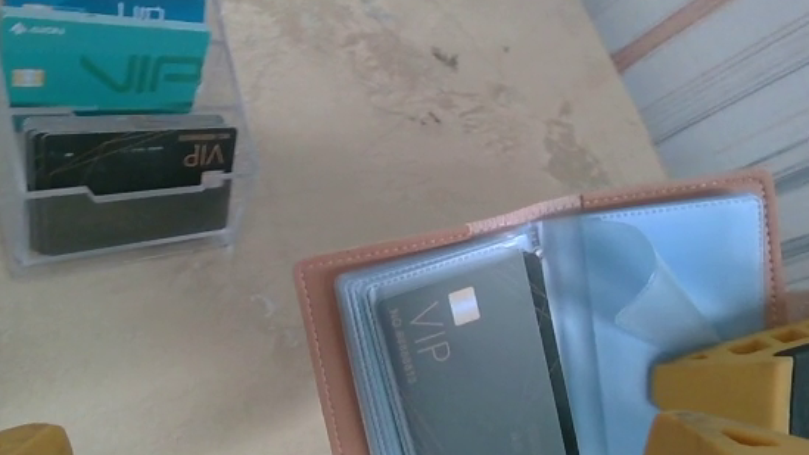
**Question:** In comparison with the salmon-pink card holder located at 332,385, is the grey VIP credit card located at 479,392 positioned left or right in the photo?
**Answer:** Right

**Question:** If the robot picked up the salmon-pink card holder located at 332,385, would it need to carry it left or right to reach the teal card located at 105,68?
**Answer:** Left

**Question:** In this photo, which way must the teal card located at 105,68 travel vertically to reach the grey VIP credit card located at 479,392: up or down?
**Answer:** Down

